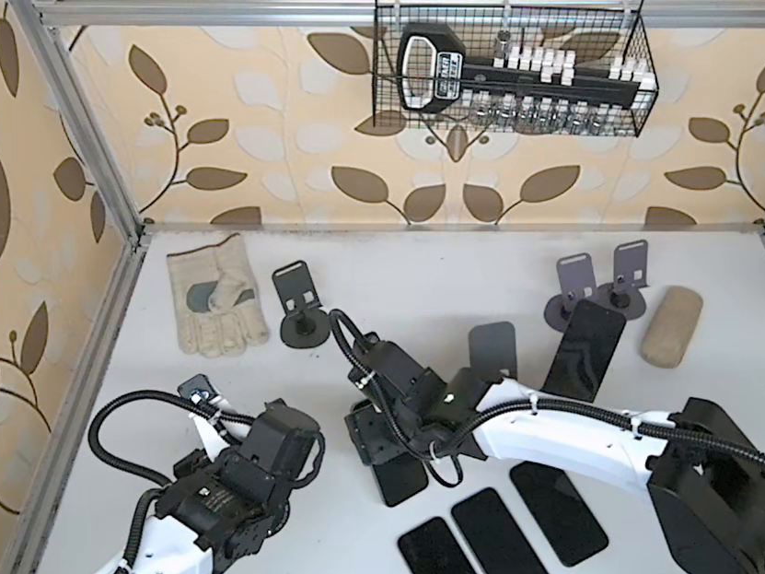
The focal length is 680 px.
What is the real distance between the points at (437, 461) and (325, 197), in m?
0.69
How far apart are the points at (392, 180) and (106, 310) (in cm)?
54.8
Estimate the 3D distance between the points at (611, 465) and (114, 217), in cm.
101.1
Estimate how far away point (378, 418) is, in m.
0.71
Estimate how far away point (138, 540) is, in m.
0.53
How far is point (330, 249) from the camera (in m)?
1.22
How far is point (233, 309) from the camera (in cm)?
109.9
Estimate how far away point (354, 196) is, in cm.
121.5
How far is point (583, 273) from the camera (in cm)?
105.0
